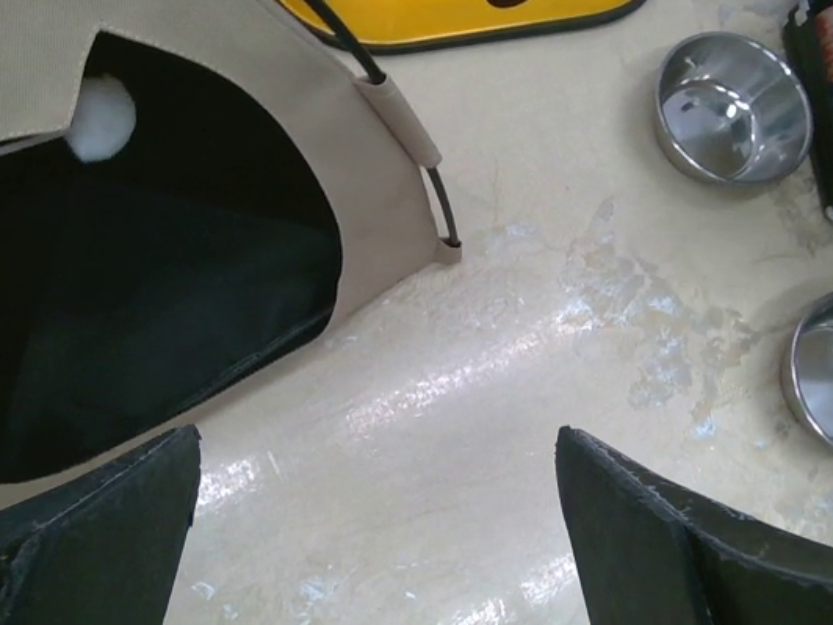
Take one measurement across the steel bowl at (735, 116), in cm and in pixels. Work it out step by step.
Physical size ≈ 12.3 cm
Opposite edges: (656, 108), (810, 108)
Size in pixels = 810 - 656 = 154 px
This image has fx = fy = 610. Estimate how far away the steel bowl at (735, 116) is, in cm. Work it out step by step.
Distance from the camera = focal length · physical size / size in pixels = 610 · 12.3 / 154 = 48.7 cm
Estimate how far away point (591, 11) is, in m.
0.52
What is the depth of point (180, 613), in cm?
39.7
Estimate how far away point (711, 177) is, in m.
0.50
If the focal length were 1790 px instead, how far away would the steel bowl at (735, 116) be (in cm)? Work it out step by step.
Distance from the camera = focal length · physical size / size in pixels = 1790 · 12.3 / 154 = 143.0 cm
